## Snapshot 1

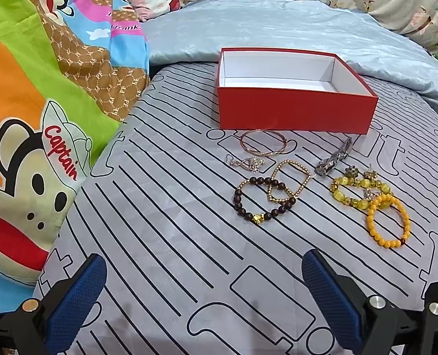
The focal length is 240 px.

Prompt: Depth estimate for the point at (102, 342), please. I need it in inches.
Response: 6.0

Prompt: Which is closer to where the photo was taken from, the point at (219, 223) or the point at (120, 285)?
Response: point at (120, 285)

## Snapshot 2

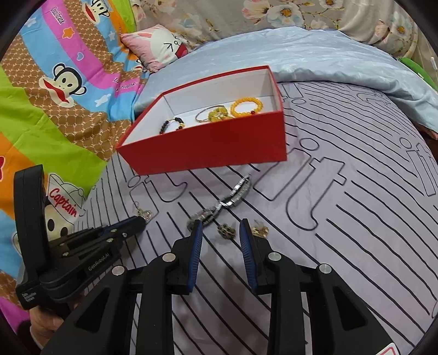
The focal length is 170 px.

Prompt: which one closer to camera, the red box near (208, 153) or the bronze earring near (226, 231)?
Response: bronze earring

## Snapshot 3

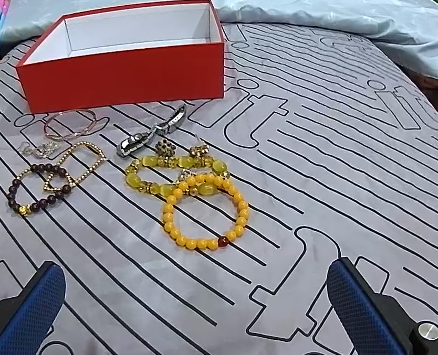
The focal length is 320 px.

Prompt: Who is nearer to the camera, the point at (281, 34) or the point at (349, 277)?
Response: point at (349, 277)

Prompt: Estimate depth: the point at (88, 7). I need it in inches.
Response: 20.1

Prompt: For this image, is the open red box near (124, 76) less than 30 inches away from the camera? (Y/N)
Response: Y

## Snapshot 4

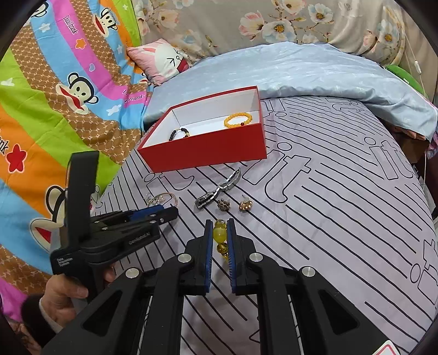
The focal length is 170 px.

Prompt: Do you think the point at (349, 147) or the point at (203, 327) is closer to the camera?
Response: point at (203, 327)

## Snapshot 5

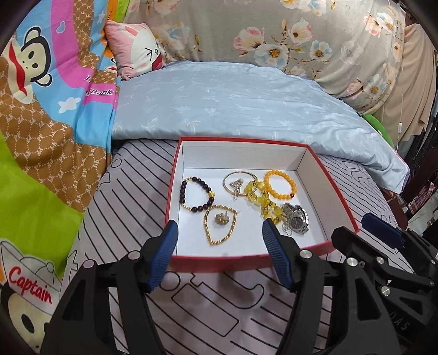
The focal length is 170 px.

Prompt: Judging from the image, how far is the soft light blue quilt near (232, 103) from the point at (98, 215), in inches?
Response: 16.4

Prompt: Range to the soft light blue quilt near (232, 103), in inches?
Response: 17.2

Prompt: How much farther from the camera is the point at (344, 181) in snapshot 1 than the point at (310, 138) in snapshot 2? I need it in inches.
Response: 2.7

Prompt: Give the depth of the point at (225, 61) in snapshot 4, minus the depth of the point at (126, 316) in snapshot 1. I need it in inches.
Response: 25.1

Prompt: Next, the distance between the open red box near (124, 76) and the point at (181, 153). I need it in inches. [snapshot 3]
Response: 4.2

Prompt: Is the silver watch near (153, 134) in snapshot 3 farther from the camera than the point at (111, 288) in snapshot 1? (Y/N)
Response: Y

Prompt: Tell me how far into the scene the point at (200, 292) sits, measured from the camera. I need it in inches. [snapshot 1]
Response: 7.4

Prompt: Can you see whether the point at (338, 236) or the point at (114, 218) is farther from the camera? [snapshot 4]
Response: point at (114, 218)

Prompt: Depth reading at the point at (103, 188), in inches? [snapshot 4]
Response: 15.1

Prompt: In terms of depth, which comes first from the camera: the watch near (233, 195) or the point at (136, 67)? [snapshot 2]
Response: watch near (233, 195)

